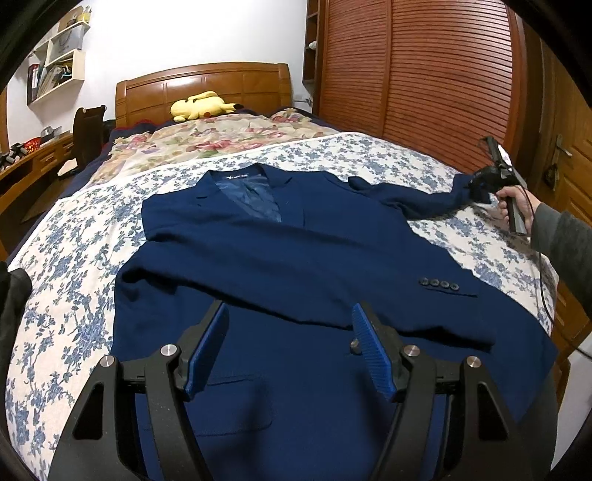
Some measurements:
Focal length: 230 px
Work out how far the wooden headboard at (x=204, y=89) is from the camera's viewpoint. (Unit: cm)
133.1 cm
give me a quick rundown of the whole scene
A navy jacket is spread out on a bed with a floral sheet, and a two-fingered gripper with blue pads is in the foreground. On the right, a hand holds a black device near the end of a sleeve. Behind are a yellow plush toy, a wooden headboard, a slatted wooden wardrobe and a desk area on the left.
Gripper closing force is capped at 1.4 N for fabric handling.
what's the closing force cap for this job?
The closing force is capped at 1.4 N.
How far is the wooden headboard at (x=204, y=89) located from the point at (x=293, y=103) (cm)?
81.3 cm
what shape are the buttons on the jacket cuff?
Round
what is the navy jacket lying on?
The bed
